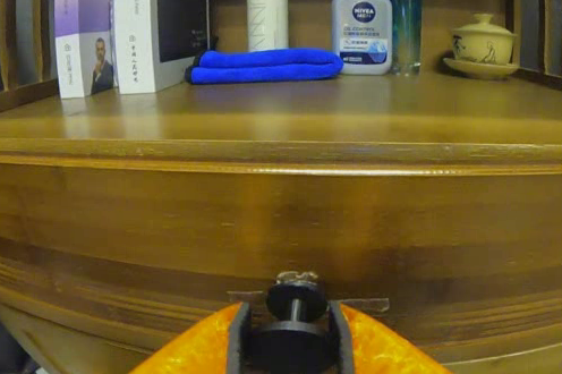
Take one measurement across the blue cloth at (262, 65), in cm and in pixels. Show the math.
Physical size ≈ 13.6 cm
Edges: (189, 68), (342, 63)
Size in the image = √((342 - 189)² + (68 - 63)²) = 153 px
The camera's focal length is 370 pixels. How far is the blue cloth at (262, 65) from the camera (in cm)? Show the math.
Depth = focal length · physical size / size in the image = 370 · 13.6 / 153 = 32.9 cm
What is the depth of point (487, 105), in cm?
22.2
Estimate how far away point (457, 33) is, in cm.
37.5
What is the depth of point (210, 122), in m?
0.18
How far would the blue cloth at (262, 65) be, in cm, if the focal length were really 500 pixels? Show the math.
Depth = focal length · physical size / size in the image = 500 · 13.6 / 153 = 44.4 cm
